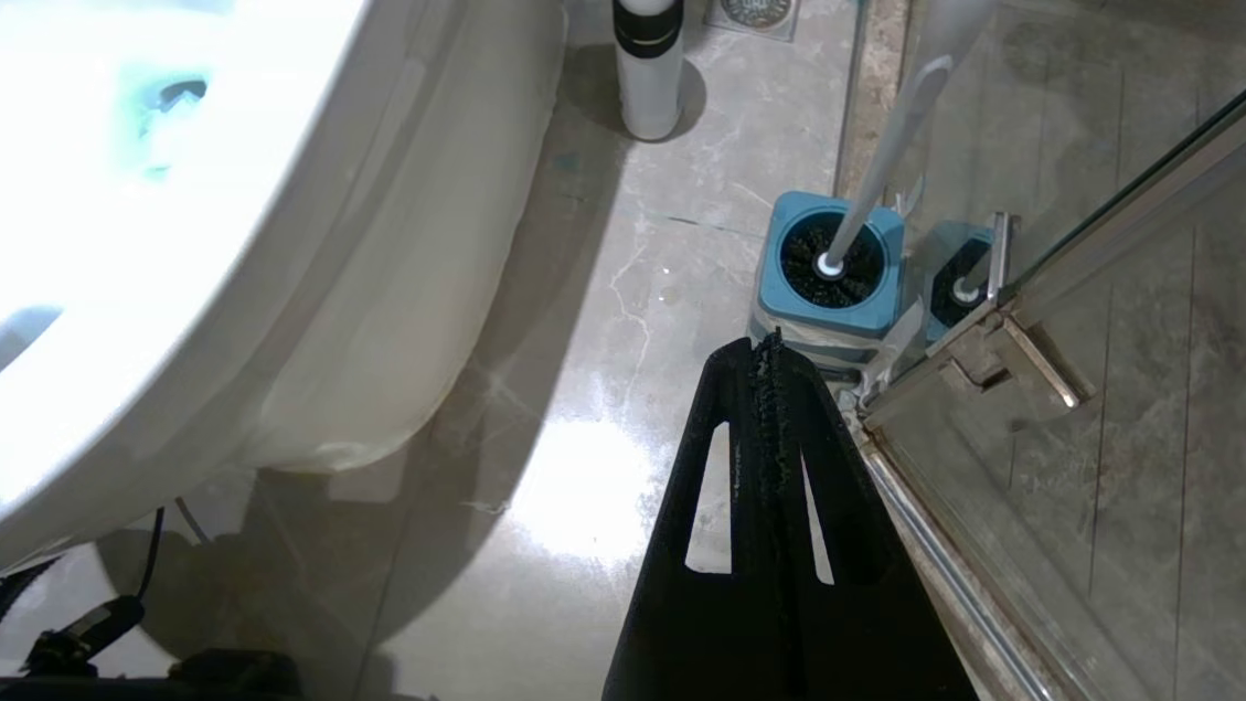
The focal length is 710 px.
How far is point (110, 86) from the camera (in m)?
0.454
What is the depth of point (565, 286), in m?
0.700
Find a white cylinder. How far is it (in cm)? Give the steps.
Location: (638, 56)
Opposite edges: (618, 70), (681, 70)
Size in the image = 681 - 618 = 63 px
True size ≈ 5.7 cm
Depth = focal length × true size / size in the image = 710 × 5.7 / 63 = 64.2 cm
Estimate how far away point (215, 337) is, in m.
0.275
